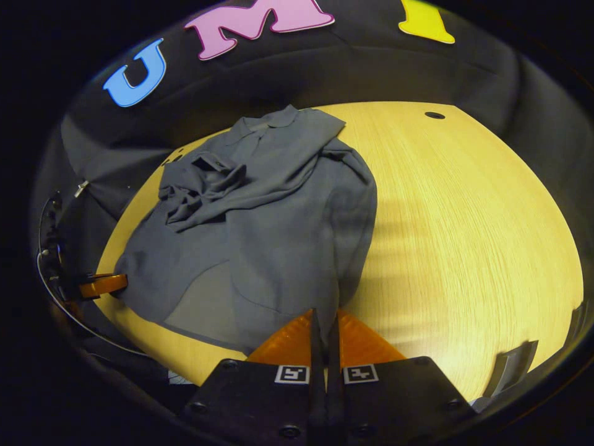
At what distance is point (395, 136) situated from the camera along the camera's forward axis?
0.318 metres

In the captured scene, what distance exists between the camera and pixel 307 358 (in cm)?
7.7

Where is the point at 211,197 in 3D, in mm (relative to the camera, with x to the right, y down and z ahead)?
(-134, -45, 288)

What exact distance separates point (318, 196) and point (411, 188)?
12.5 cm

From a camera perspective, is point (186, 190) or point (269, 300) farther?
point (186, 190)

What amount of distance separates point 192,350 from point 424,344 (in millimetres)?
250

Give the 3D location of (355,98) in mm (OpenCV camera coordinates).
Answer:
(161, -429, 468)

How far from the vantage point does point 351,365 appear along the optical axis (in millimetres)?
67

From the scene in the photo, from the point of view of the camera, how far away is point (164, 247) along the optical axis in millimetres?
297

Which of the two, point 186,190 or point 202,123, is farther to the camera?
point 202,123

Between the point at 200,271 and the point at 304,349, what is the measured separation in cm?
20.5

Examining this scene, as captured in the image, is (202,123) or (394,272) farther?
(202,123)

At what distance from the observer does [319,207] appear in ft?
0.802

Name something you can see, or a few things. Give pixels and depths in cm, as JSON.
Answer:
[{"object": "shirt", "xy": [257, 235], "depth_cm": 24.3}]

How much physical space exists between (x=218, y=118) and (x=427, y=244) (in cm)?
72.5

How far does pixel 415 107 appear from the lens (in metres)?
0.398

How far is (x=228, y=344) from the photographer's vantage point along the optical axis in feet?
0.527

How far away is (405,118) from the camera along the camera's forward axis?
1.191 ft
